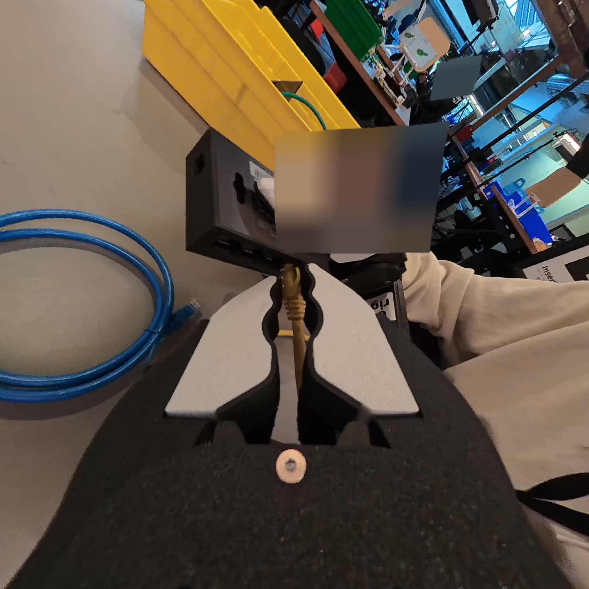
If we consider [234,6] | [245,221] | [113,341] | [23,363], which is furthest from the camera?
[234,6]

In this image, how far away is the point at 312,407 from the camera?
0.077 m

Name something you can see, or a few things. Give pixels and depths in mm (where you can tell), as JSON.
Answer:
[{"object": "yellow ethernet cord", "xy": [298, 344]}, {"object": "dark grey switch", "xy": [223, 197], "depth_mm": 103}, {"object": "green cable", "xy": [309, 105]}, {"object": "cream sleeve", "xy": [478, 318], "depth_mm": 361}, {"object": "coiled blue ethernet cord", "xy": [95, 306]}]

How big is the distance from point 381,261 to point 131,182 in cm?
23.8

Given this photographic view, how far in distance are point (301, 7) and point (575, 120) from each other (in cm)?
499.1

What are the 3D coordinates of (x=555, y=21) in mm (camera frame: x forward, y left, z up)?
(4289, -4528, 4746)

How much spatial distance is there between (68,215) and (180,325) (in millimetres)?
107

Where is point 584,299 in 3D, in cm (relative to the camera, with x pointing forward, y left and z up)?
(29.5, -34.6, -0.6)

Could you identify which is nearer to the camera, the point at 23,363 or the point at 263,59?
the point at 23,363

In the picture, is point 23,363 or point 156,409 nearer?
point 156,409

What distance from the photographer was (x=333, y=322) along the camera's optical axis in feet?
0.301

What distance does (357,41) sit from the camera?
121.5 cm

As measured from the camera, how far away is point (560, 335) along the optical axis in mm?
282

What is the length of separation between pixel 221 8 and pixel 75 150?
1.129 feet

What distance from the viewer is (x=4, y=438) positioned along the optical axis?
0.416 feet

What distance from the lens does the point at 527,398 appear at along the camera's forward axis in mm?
282

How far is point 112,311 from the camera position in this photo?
0.180 meters

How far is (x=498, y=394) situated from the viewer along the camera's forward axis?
0.301 metres
